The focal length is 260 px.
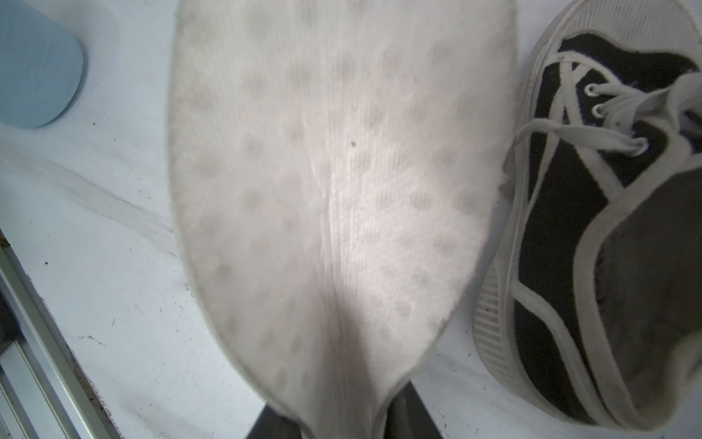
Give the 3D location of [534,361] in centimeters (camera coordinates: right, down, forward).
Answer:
(8.7, 6.3, 12.6)

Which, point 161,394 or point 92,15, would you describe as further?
point 92,15

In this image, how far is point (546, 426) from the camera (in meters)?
0.169

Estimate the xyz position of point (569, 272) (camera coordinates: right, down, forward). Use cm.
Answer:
(9.6, 2.2, 11.7)

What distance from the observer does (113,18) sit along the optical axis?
24.5 cm

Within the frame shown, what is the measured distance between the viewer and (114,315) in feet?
0.660

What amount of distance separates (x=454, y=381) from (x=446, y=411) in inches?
0.73

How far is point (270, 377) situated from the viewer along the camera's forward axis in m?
0.070

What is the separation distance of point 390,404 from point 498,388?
0.483 ft

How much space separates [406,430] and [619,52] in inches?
8.81

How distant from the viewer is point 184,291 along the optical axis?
20.0 centimetres

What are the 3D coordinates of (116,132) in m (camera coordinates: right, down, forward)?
(-0.212, -0.073, 0.226)

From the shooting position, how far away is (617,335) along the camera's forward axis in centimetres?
10.9

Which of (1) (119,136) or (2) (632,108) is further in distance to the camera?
(1) (119,136)

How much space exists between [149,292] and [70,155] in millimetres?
145

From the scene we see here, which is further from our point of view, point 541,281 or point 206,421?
point 206,421

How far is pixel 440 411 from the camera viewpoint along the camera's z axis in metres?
0.175

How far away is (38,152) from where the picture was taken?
0.229 m

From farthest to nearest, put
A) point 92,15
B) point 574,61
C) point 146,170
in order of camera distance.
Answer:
point 92,15
point 146,170
point 574,61

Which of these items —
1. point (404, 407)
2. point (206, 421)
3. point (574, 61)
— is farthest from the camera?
point (206, 421)

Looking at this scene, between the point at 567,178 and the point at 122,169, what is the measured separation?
12.54 inches

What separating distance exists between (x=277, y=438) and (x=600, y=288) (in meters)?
0.137

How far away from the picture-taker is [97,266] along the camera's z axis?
208mm
